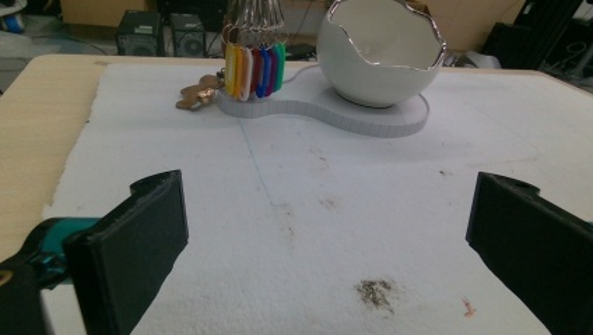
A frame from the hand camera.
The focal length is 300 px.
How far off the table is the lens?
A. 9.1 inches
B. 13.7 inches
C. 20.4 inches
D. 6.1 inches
D. 6.1 inches
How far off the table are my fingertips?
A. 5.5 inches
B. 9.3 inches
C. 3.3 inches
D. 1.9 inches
C. 3.3 inches
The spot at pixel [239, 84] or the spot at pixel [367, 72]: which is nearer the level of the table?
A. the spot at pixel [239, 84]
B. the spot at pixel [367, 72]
A. the spot at pixel [239, 84]
